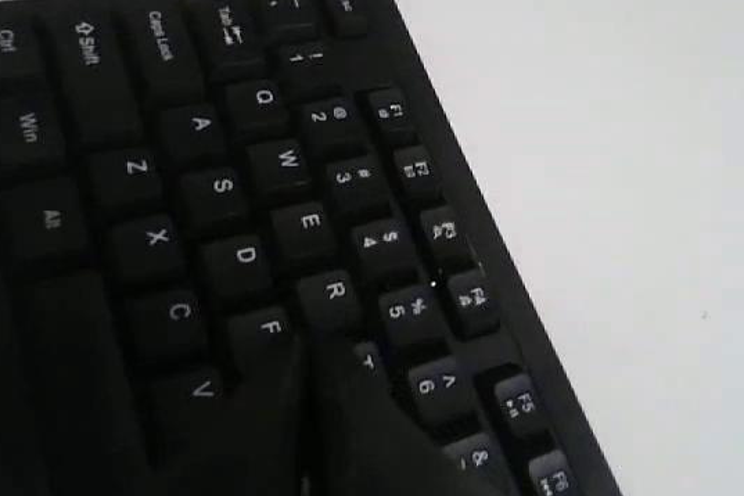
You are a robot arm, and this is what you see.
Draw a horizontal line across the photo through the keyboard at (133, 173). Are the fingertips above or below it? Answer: The fingertips appear below the keyboard at (133, 173) in the photo.
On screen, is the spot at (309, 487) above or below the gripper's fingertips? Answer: The spot at (309, 487) appears below the gripper's fingertips in the frame.
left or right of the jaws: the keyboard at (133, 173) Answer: Pretty sure it's left.
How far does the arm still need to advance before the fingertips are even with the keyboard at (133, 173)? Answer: Still 5.7 cm.
